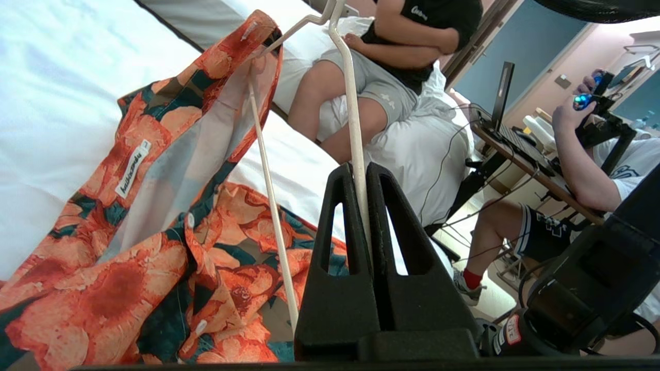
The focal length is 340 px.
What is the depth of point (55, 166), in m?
0.365
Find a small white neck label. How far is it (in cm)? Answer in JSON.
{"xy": [141, 152], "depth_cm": 31.5}
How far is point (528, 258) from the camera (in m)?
1.499
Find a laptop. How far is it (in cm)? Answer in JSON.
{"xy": [500, 134], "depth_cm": 108.2}
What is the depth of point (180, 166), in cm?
30.1
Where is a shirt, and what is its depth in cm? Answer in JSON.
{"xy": [445, 18], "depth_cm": 119.6}
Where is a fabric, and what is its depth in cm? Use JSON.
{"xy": [379, 86], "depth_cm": 129.4}
